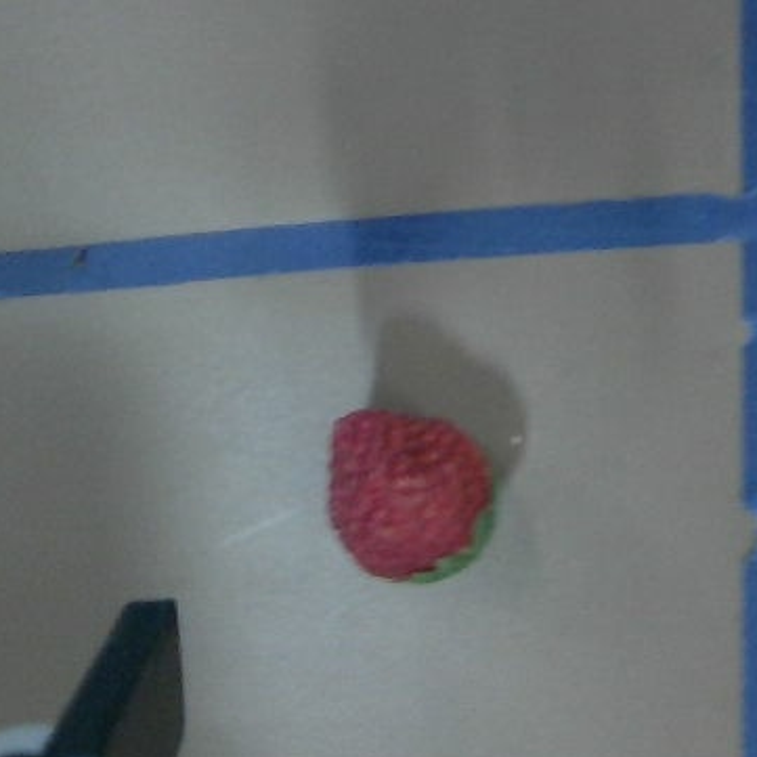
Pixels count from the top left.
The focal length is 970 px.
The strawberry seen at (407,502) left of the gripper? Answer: Yep
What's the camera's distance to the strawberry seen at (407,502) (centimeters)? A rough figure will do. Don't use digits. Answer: Seventeen centimetres
